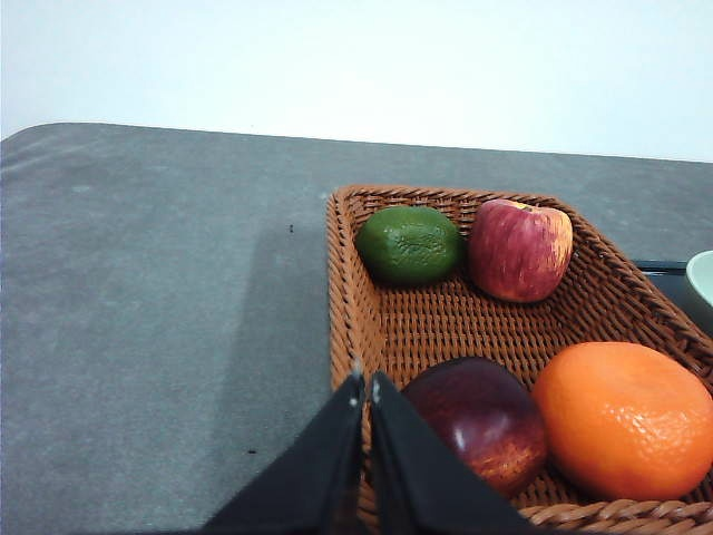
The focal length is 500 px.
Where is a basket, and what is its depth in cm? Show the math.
Pixel: (399, 331)
Opposite edges: (329, 286), (657, 289)
Apparent size = √((657 - 329)² + (289 - 286)²) = 328 px
True size ≈ 19.9 cm
Depth = focal length · true size / apparent size = 500 · 19.9 / 328 = 30.3 cm
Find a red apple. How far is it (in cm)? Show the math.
Pixel: (520, 242)
Opposite edges: (469, 243), (568, 261)
Apparent size = √((568 - 469)² + (261 - 243)²) = 101 px
True size ≈ 6.7 cm
Depth = focal length · true size / apparent size = 500 · 6.7 / 101 = 33.2 cm
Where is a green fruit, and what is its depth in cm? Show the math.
Pixel: (409, 245)
Opposite edges: (409, 206), (409, 284)
Apparent size = 284 - 206 = 78 px
True size ≈ 5.7 cm
Depth = focal length · true size / apparent size = 500 · 5.7 / 78 = 36.5 cm
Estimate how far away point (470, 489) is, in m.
0.077
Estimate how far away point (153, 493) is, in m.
0.234
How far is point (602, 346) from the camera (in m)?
0.250
